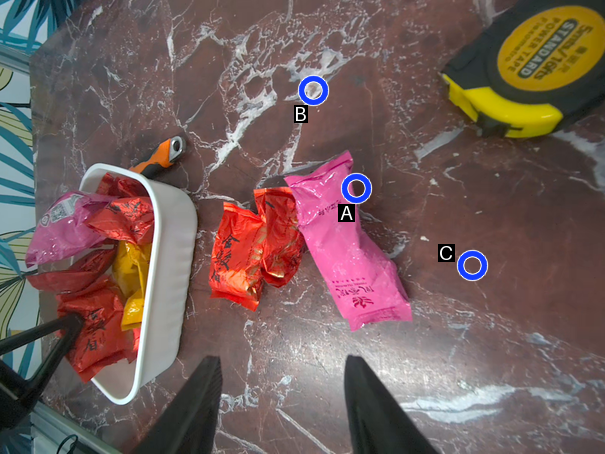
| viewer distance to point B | 0.237 m |
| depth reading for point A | 0.224 m |
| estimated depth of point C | 0.192 m |
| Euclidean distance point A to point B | 0.095 m |
